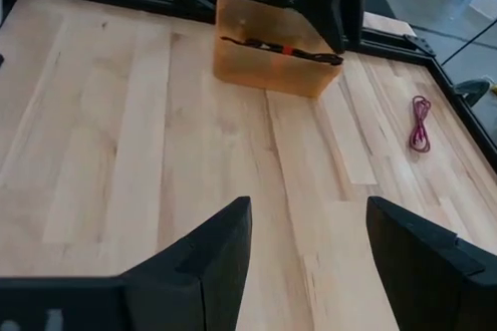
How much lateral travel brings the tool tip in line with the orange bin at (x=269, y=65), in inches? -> Left: 1.1 inches.
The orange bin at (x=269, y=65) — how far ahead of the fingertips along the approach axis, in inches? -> About 14.2 inches.
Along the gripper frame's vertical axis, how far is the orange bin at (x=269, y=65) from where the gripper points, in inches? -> Up: 0.5 inches.
